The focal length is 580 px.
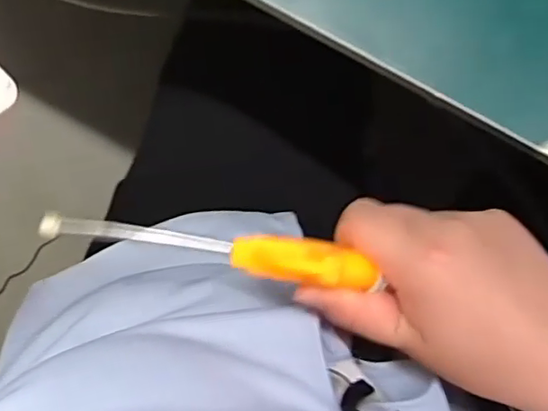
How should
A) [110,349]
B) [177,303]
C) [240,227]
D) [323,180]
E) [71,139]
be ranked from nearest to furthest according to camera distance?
[110,349] → [177,303] → [240,227] → [323,180] → [71,139]

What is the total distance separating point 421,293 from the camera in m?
0.269

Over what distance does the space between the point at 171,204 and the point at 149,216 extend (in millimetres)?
24

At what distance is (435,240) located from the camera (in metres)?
0.273

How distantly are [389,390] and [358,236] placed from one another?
102mm

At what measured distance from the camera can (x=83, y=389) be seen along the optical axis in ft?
0.843

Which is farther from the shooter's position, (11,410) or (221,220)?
(221,220)

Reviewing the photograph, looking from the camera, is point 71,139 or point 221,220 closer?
point 221,220

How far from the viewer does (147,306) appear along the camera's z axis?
13.47 inches

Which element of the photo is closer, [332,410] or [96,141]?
[332,410]

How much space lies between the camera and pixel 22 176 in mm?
1005

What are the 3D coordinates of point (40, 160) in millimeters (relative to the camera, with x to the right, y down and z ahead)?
(-435, -85, 1023)

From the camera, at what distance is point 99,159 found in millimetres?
1079

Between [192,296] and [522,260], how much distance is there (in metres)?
0.174

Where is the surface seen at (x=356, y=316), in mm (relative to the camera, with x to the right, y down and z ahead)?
(38, 53, 283)

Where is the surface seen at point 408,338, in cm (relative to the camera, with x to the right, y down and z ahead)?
(6.1, 6.2, 27.9)

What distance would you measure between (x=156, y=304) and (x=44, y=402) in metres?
0.103

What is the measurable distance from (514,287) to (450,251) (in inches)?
1.28

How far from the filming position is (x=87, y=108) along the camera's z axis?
1047mm

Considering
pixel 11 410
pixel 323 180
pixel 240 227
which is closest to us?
pixel 11 410

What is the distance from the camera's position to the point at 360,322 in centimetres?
28.3

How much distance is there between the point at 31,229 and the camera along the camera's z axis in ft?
3.363

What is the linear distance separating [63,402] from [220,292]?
117 millimetres
